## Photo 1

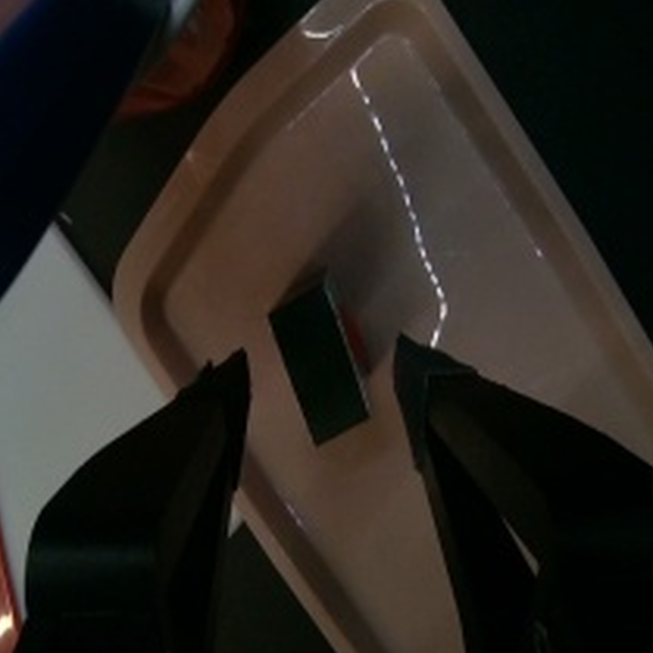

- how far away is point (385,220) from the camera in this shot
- 19.8 cm.
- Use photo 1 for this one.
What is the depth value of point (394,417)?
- 20.7 cm.
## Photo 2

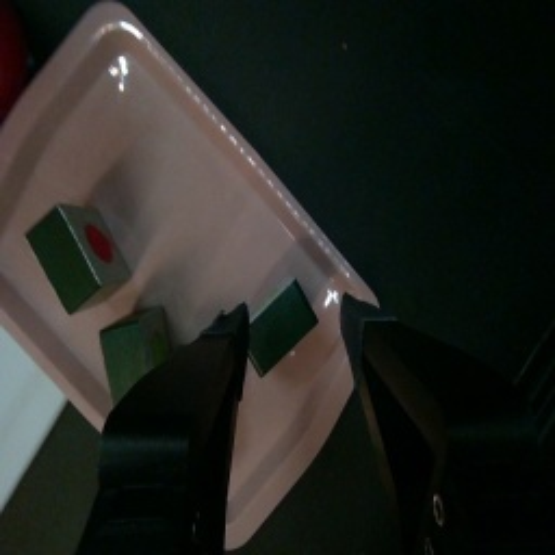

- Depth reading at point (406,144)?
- 21.4 cm.
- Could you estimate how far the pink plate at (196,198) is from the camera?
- 21.5 cm.
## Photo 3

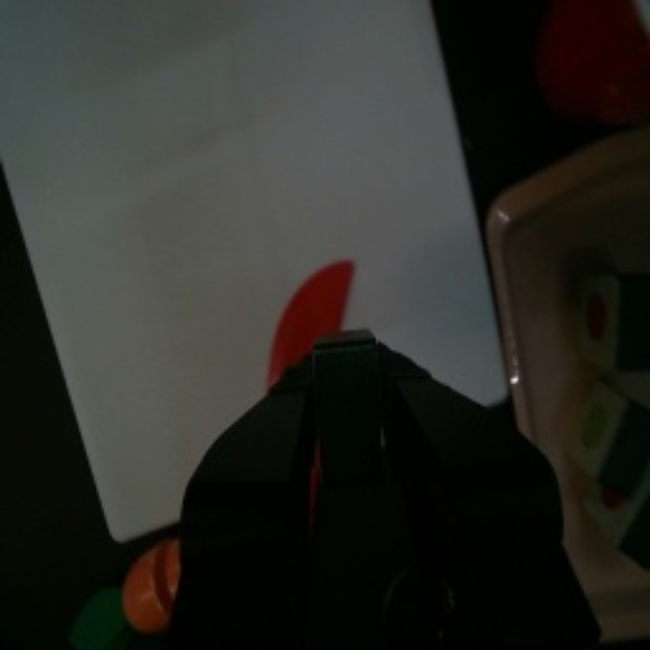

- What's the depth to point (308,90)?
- 24.0 cm.
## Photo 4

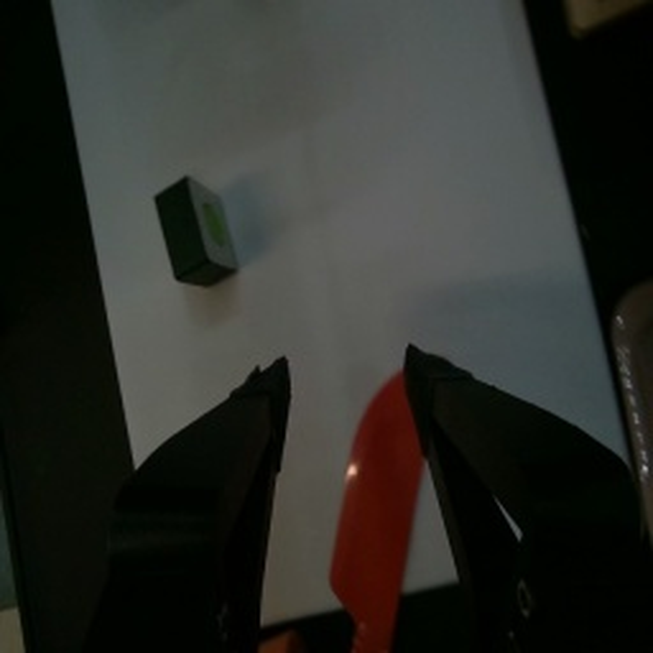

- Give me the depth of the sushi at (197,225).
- 21.6 cm.
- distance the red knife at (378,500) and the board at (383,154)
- 14.4 cm.
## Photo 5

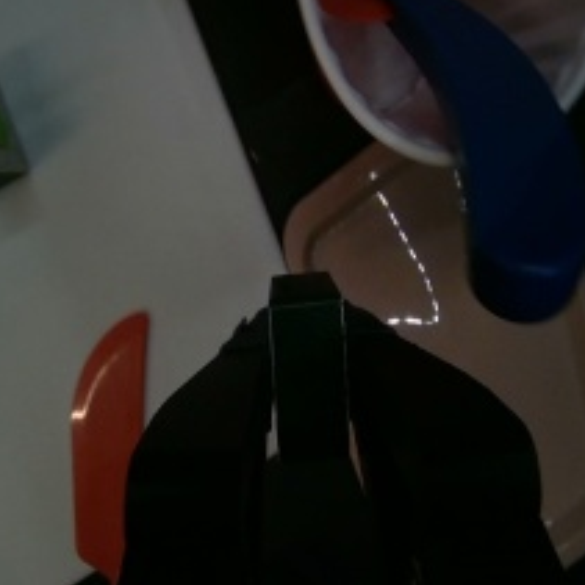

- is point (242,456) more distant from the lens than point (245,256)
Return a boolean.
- False
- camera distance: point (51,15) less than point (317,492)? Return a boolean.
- True
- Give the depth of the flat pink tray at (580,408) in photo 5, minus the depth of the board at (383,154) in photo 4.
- 4.0 cm.
